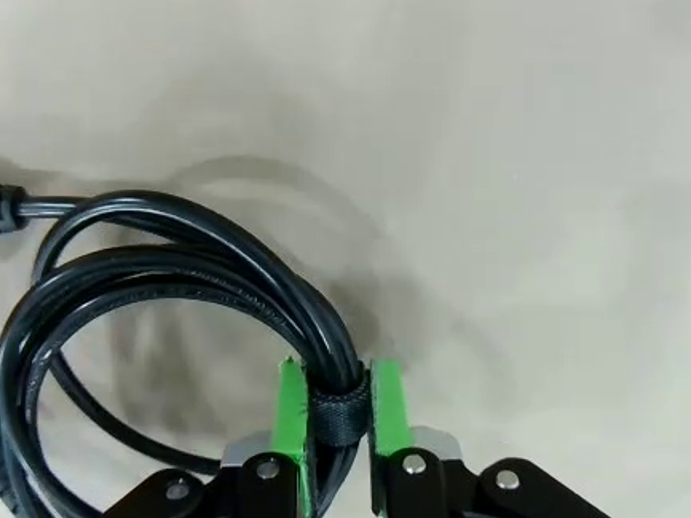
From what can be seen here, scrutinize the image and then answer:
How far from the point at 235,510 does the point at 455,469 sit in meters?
0.043

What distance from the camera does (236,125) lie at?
0.147 m

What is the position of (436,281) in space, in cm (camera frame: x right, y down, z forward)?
(2.6, 0.6, 16.2)

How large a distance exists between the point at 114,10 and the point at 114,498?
0.544 ft

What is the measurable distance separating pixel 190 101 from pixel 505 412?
0.133 meters

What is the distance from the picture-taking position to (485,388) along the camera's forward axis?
0.174 metres

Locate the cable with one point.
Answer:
(155, 274)

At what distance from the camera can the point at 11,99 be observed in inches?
5.65

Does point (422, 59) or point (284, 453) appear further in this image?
point (422, 59)

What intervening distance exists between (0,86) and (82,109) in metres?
0.029

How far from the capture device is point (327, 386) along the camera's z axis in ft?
0.460

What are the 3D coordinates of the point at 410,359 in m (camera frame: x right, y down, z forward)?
(0.020, 0.030, 0.170)

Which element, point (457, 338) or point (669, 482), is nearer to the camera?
point (457, 338)

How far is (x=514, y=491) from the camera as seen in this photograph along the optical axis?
98 millimetres

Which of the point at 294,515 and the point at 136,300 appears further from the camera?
the point at 136,300

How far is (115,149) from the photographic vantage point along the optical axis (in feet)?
0.489

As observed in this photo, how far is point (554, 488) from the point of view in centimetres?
9.7

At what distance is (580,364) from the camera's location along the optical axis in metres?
0.172
